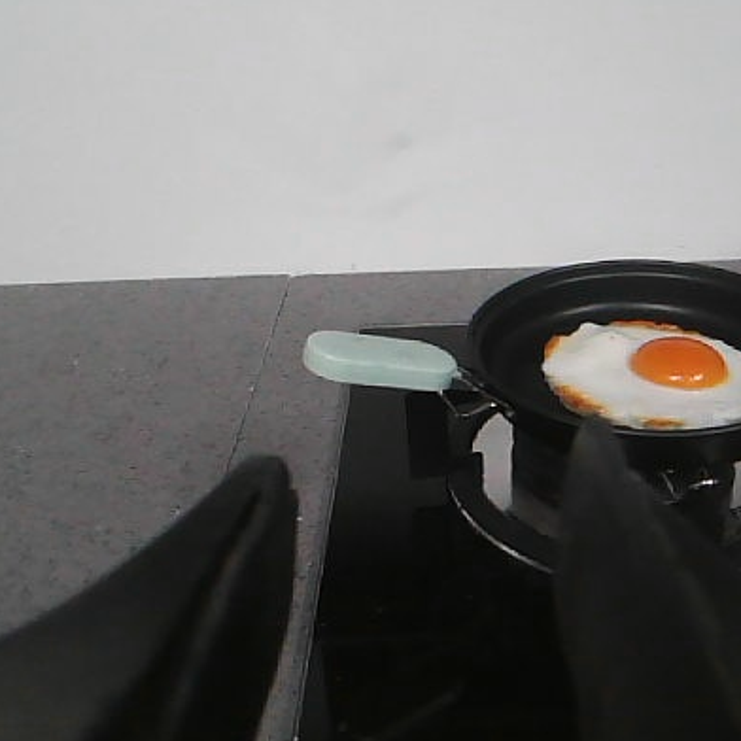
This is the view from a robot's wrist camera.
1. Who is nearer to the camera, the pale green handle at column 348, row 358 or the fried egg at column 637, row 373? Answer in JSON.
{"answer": "pale green handle"}
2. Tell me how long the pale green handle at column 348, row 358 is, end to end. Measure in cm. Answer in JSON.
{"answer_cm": 6}
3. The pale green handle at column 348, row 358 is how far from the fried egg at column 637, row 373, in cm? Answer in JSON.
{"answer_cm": 14}
